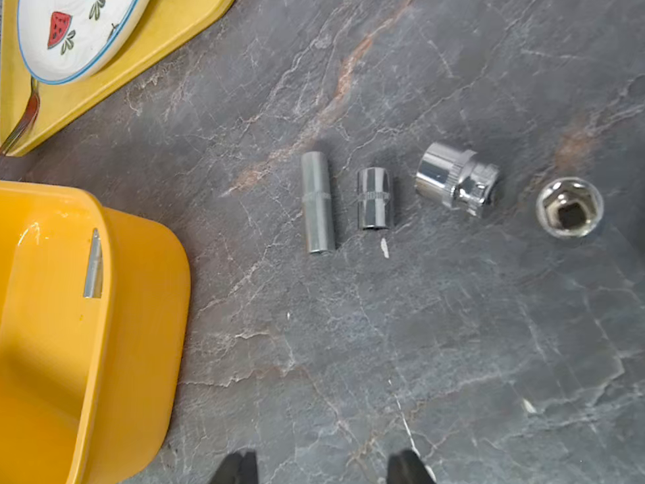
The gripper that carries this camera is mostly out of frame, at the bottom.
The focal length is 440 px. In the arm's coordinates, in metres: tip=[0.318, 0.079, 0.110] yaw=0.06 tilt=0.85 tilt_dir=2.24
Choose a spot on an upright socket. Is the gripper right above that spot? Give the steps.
Upright socket: pixel (569, 207)
Going straight down, the gripper lands at: (460, 401)
Error right in the picture ~ 0.046 m
Error up in the picture ~ 0.064 m
Picture right, in the arm's axes = (cos(yaw), sin(yaw)) = (cos(0.06), sin(0.06)) = (0.998, 0.060)
Picture up, in the arm's axes = (-sin(yaw), cos(yaw)) = (-0.060, 0.998)
Move = error right * picture right + error up * picture up = 0.046 * (0.998, 0.060) + 0.064 * (-0.060, 0.998) = (0.042, 0.067) m
Goal = tip + move = (0.318, 0.079) + (0.042, 0.067) = (0.360, 0.146) m
Distance to move = sqrt(0.042**2 + 0.067**2) = 0.079 m
Lined up (within 0.02 m)? 0.079 >= 0.02, so no
